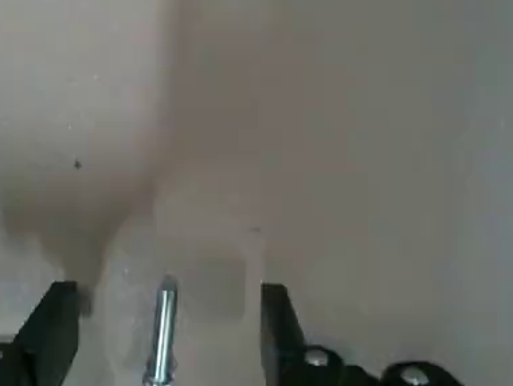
In the wrist camera view, aligning the jaws with the long silver screw takes a move of 0.4 centimetres left and 1.5 centimetres down.
The remaining forward travel before the fingers are even with the long silver screw is 0.9 centimetres.
